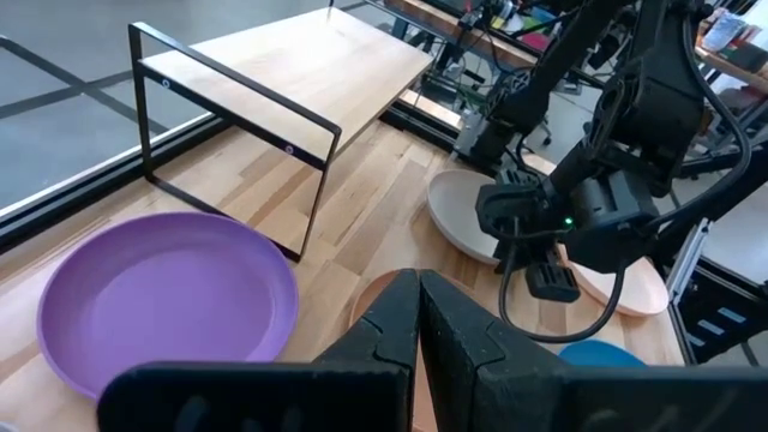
Break down the path from the hand to the purple plate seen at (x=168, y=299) into its three gripper-frame parts. left by 209mm, down by 133mm, forward by 208mm
